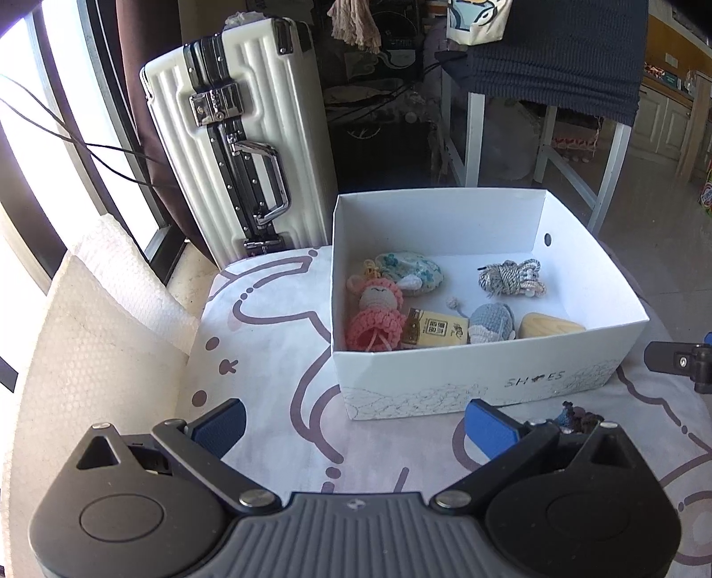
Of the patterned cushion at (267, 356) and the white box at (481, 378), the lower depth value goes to the white box.
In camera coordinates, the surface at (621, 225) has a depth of seven hundred forty millimetres.
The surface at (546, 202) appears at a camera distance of four hundred one millimetres.
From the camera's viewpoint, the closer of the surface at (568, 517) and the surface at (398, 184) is the surface at (568, 517).
